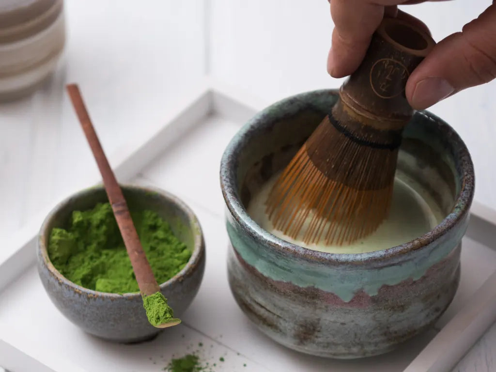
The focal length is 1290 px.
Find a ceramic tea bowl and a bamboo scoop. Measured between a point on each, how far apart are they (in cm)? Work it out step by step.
Ceramic tea bowl: pixel (343, 280), depth ≈ 56.3 cm
Bamboo scoop: pixel (118, 205), depth ≈ 62.2 cm
Difference in the image plane ≈ 10.9 cm
Depth difference = 62.2 − 56.3 = 5.9 cm
Total distance = √(difference in the image plane² + depth difference²) = √(10.9² + 5.9²) = 12.4 cm
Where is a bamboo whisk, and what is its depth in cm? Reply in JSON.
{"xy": [353, 147], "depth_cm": 58.7}
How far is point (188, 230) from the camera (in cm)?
63.1
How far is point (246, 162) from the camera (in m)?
0.62
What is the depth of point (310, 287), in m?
0.57
